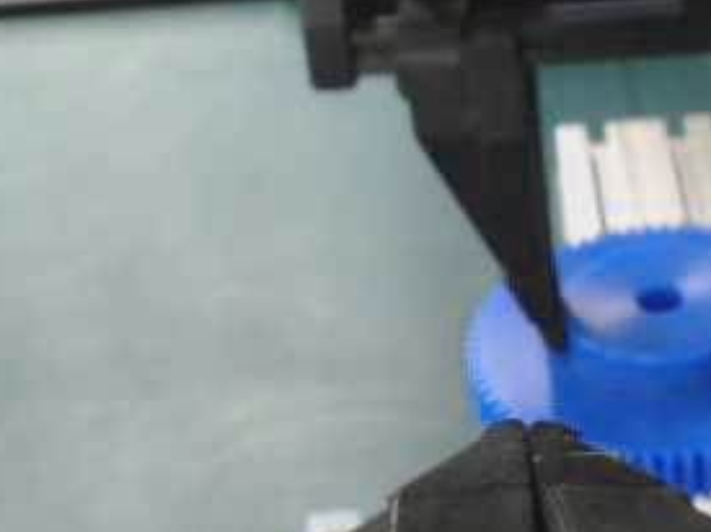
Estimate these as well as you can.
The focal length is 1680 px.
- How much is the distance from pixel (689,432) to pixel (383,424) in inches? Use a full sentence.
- The distance separating pixel (689,432) and pixel (383,424) is roughly 10.3 inches.
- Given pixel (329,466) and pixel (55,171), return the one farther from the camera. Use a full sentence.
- Between pixel (329,466) and pixel (55,171), the object deeper in the scene is pixel (55,171).
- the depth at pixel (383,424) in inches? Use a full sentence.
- The camera is separated from pixel (383,424) by 25.3 inches.
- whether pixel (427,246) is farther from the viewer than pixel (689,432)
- Yes
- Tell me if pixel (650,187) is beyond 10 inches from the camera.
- Yes
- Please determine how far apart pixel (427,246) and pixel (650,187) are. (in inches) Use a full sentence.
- The vector from pixel (427,246) to pixel (650,187) has a length of 4.0 inches.
